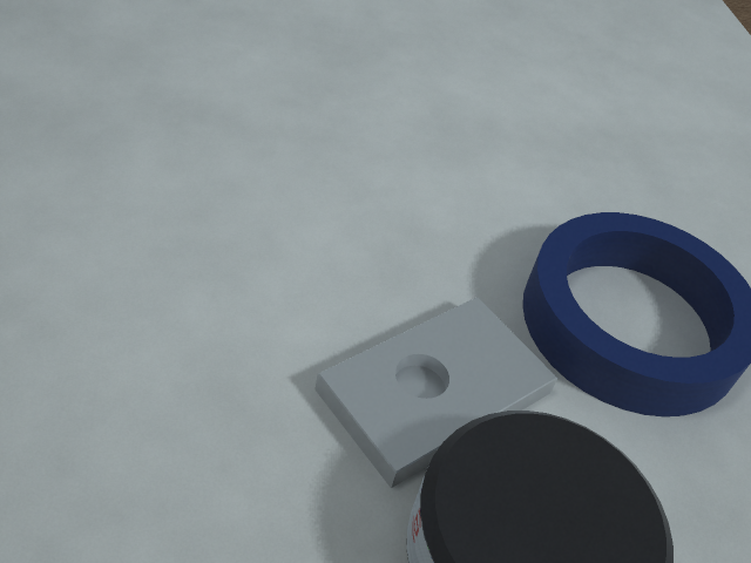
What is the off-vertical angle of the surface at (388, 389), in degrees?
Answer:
90 degrees.
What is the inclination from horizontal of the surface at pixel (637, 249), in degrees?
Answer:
90 degrees.
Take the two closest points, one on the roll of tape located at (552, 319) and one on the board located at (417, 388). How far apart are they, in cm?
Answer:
1 cm.
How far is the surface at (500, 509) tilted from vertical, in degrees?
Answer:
90 degrees.
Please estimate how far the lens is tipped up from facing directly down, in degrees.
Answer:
44 degrees.
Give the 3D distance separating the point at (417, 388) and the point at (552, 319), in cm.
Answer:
7 cm.
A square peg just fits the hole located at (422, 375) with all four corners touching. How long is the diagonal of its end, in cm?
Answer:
2 cm.
